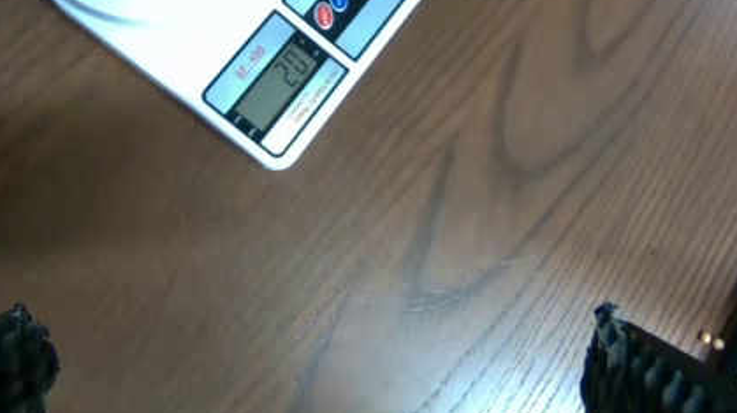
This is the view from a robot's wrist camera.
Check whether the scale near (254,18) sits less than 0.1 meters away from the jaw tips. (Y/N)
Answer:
N.
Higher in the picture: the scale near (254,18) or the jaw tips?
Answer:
The scale near (254,18).
